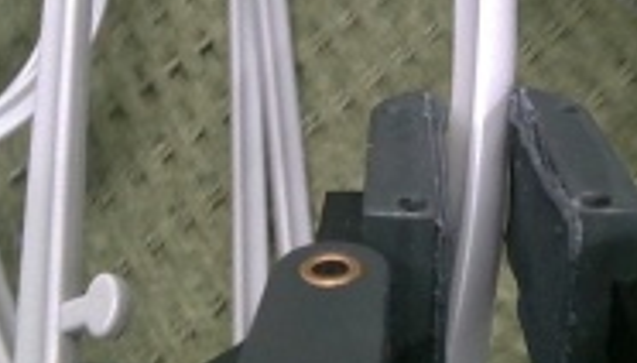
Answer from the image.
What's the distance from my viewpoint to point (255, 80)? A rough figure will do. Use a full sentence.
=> The camera is separated from point (255, 80) by 24 cm.
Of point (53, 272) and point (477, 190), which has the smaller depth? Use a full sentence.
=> Of point (477, 190) and point (53, 272), the one nearer the lens is point (477, 190).
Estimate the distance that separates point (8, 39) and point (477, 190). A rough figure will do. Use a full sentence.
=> A straight line from point (8, 39) to point (477, 190) would be 22 cm long.
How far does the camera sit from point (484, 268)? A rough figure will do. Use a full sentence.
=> The camera sees point (484, 268) at a depth of 9 cm.
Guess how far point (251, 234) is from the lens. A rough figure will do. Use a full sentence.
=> Relative to the camera, point (251, 234) sits at a depth of 23 cm.
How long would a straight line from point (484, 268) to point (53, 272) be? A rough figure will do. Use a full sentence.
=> The direct distance between point (484, 268) and point (53, 272) works out to 7 cm.
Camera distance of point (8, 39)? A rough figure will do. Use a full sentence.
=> The camera sees point (8, 39) at a depth of 26 cm.
